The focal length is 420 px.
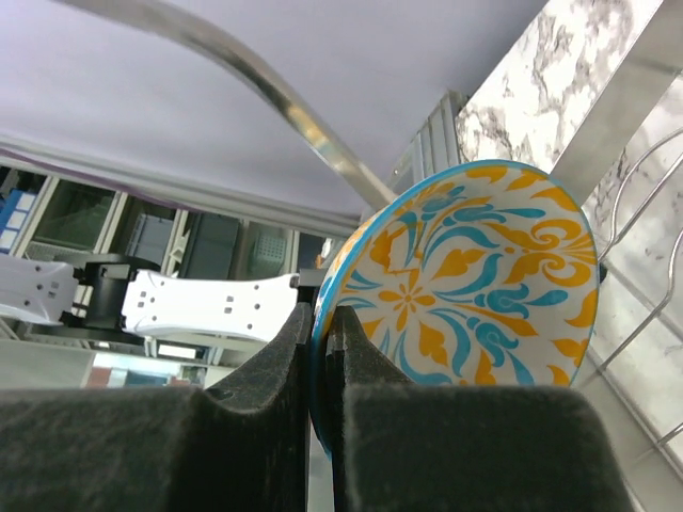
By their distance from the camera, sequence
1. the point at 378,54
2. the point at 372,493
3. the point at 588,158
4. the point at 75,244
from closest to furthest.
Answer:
1. the point at 372,493
2. the point at 588,158
3. the point at 378,54
4. the point at 75,244

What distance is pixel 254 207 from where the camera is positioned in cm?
68.3

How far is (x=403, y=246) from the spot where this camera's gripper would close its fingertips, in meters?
0.04

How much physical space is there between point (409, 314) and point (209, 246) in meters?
2.00

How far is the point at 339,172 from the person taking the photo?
20.0 cm

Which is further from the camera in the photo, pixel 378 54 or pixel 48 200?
pixel 48 200

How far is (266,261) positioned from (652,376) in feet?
7.28

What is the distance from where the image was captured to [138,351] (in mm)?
2159

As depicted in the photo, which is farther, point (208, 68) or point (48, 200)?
point (48, 200)

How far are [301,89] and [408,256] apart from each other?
40.3 centimetres

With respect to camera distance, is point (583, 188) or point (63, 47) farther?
point (63, 47)

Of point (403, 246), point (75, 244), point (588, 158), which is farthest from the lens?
point (75, 244)

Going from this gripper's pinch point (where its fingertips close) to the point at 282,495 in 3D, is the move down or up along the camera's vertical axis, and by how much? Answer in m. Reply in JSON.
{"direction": "down", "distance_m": 0.019}

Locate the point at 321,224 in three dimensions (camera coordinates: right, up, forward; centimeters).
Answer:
(-3.7, 5.7, 72.0)

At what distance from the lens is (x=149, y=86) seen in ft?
1.67

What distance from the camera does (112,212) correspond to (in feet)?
6.72

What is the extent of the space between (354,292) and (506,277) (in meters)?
0.07

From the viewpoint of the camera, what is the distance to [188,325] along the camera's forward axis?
1.250ft

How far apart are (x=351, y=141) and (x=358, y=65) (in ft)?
0.39

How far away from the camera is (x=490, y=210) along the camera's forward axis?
0.555 feet

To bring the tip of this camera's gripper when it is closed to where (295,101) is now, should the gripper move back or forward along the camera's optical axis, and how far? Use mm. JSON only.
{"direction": "forward", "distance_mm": 32}

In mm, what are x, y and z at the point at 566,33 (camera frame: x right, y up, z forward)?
(178, 180, 332)

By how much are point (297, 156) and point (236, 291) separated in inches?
11.60

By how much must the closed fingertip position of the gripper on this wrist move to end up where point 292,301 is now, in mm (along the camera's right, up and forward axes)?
(-35, -18, 199)

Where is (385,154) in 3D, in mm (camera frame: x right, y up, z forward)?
(61, 149, 603)

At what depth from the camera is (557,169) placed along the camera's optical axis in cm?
19.9

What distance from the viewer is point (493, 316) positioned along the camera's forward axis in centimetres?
18.7
